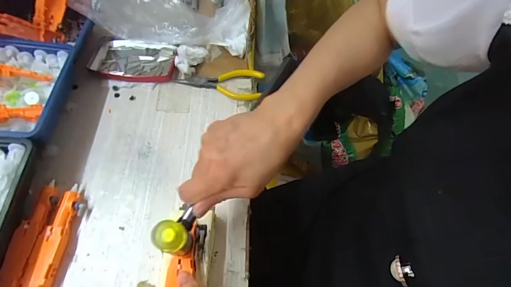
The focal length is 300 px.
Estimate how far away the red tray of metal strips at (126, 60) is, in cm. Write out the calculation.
Edge pixels: (88, 63), (177, 71)
Real size parallel to the image plane ≈ 13.2 cm
Apparent size = √((177 - 88)² + (71 - 63)²) = 89 px
Distance = focal length × real size / apparent size = 300 × 13.2 / 89 = 44.5 cm
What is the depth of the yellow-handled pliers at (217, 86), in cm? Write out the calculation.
Edge pixels: (177, 79), (261, 79)
Real size parallel to the image plane ≈ 11.9 cm
Apparent size = 261 - 177 = 84 px
Distance = focal length × real size / apparent size = 300 × 11.9 / 84 = 42.5 cm
